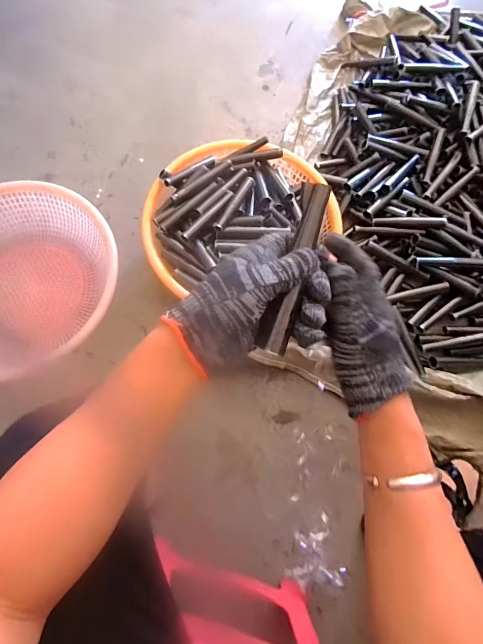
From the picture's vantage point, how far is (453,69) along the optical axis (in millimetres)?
944

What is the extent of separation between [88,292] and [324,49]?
3.187 ft

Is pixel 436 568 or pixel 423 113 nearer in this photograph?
pixel 436 568

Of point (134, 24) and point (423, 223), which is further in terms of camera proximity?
point (134, 24)

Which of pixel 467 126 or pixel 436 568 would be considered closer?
pixel 436 568

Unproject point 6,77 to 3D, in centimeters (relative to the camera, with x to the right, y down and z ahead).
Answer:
(-62.7, -65.1, 86.5)

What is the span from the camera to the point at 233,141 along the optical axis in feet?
2.76

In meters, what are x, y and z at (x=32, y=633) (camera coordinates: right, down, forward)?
(-0.134, 0.193, 0.264)

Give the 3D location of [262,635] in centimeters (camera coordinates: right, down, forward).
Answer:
(2.1, 40.2, 58.2)

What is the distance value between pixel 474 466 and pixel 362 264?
0.65 metres

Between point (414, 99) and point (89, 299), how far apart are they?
0.92 metres

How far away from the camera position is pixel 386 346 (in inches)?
13.07

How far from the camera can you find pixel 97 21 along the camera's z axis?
3.286ft

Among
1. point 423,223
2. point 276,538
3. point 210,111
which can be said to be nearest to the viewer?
point 276,538

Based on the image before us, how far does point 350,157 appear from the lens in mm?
935

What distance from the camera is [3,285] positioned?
810 millimetres

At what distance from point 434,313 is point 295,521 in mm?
499

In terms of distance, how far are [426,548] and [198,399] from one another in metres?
0.53

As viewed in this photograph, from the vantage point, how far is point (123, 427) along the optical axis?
27.8 centimetres

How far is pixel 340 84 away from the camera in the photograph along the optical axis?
3.292ft

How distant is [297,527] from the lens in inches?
30.01

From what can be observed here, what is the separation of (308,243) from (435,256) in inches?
25.93

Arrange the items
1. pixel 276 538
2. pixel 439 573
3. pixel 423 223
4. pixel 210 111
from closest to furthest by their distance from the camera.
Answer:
pixel 439 573, pixel 276 538, pixel 423 223, pixel 210 111
